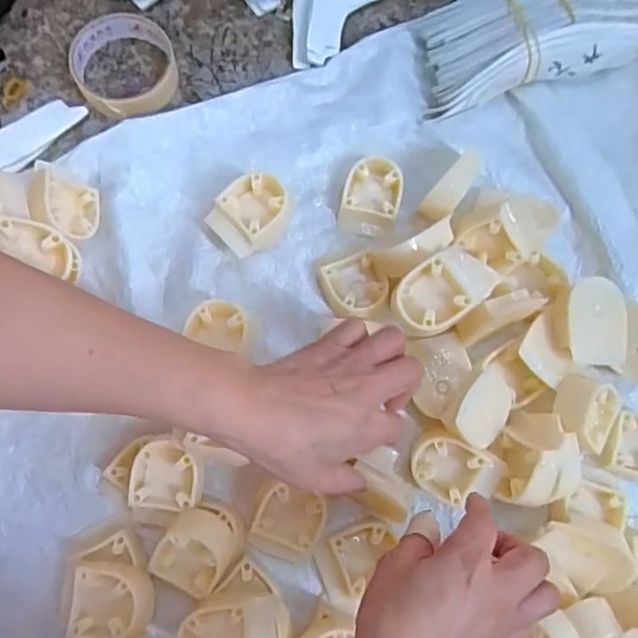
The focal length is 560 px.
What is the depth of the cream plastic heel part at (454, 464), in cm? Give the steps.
Endpoints: (412, 451), (492, 491)
Physical size ≈ 6.6 cm
Size in pixels = √((492 − 412)² + (491 − 451)²) = 89 px
Distance = focal length × physical size / size in pixels = 560 × 6.6 / 89 = 41.5 cm
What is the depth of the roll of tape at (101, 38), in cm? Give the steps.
Endpoints: (68, 65), (177, 66)
Physical size ≈ 9.2 cm
Size in pixels = √((177 − 68)² + (66 − 65)²) = 109 px
Distance = focal length × physical size / size in pixels = 560 × 9.2 / 109 = 47.3 cm
